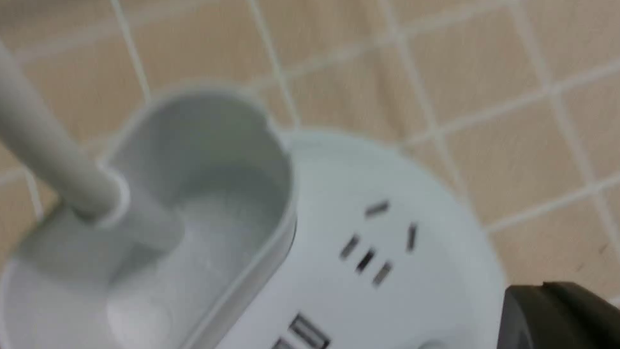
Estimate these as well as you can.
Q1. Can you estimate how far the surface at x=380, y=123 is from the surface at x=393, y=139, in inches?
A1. Around 0.3 inches

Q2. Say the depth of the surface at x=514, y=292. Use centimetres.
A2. Around 10.9 centimetres

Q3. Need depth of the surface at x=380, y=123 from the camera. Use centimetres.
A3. Around 20.0 centimetres

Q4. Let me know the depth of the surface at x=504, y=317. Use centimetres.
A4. Around 11.3 centimetres

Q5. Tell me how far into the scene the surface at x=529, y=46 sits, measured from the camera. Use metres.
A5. Around 0.206 metres

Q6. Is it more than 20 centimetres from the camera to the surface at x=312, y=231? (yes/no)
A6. No

